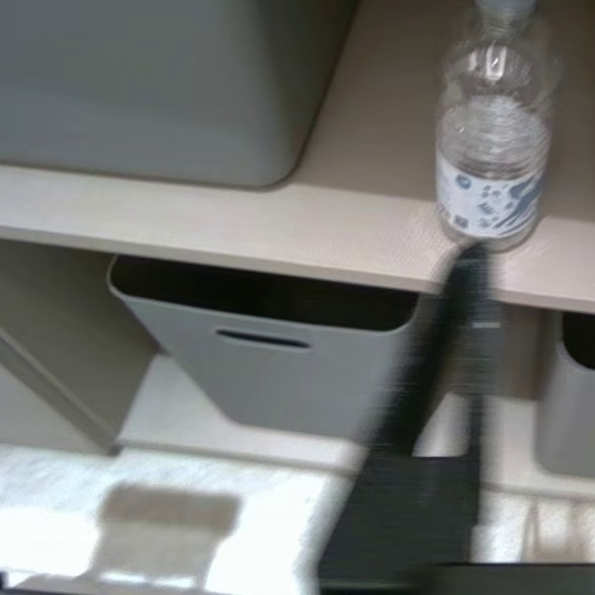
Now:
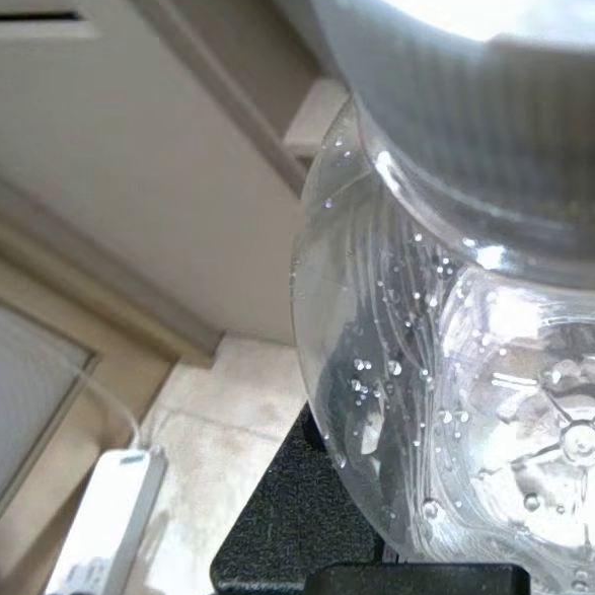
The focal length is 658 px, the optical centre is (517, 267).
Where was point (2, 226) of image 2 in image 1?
out of view
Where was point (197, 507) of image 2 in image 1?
out of view
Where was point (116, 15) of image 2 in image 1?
out of view
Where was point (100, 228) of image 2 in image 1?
out of view
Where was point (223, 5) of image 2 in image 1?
out of view
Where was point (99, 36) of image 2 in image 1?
out of view
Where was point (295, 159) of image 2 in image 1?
out of view
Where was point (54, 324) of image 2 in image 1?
out of view
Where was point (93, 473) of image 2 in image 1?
out of view
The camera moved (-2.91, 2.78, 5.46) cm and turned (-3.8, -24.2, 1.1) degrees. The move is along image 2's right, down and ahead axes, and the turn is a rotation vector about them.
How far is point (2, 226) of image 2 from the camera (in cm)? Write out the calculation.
Same point in image 1: out of view, so can't triangulate
Estimated depth ≈ 68.4 cm
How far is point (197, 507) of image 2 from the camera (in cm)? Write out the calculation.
Same point in image 1: out of view, so can't triangulate
Estimated depth ≈ 82.9 cm
